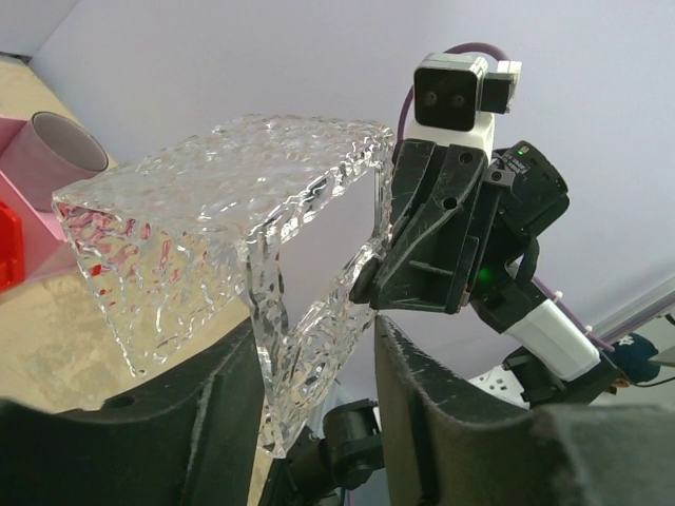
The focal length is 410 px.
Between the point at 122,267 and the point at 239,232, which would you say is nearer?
the point at 239,232

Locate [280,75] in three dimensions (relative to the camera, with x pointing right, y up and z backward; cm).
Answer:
(-10.8, 30.4, -68.8)

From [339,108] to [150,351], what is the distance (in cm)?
59.3

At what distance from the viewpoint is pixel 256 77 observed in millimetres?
692

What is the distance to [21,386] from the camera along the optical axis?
0.360 metres

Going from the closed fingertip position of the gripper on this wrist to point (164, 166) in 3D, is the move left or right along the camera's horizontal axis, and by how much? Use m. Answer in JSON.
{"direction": "left", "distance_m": 0.055}

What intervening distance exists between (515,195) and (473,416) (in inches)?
11.37

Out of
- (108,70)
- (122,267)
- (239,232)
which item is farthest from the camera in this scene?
(108,70)

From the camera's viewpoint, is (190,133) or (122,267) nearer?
(122,267)

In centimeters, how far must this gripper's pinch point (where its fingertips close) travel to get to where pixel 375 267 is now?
5.5

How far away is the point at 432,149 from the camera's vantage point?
25.2 centimetres

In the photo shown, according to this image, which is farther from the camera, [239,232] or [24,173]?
[24,173]

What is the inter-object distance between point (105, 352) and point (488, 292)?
0.408 meters

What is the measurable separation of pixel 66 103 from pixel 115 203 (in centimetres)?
79.4

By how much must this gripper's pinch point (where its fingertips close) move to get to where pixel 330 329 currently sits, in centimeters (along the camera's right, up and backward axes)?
(0.3, -0.4, -1.4)

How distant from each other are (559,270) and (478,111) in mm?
558

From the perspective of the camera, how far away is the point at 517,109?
2.180ft

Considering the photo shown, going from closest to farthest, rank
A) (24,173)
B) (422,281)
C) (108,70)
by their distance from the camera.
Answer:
(422,281) < (24,173) < (108,70)

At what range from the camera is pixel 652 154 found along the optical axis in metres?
0.657

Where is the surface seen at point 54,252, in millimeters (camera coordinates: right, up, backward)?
(-291, 4, -408)

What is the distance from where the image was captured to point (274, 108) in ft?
2.307

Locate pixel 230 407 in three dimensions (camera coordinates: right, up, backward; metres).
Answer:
(-0.024, -0.032, -0.086)

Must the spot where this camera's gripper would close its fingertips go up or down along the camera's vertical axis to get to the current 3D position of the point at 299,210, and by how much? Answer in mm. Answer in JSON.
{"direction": "up", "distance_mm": 38}

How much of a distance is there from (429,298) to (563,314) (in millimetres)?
266

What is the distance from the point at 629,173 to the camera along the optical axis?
0.670m

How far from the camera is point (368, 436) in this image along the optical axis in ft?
1.652

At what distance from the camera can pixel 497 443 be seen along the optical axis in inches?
1.53
